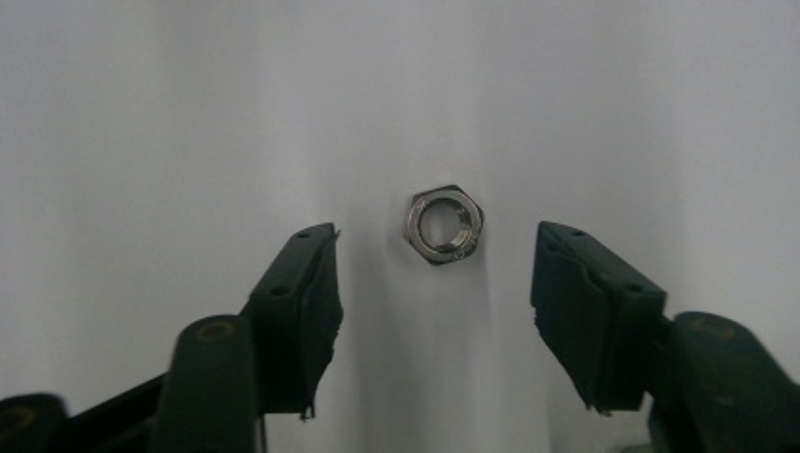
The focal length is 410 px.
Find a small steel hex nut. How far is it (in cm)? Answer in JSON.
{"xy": [442, 253], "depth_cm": 11.1}
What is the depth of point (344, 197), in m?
0.119
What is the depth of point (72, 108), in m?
0.114
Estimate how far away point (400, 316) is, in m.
0.122
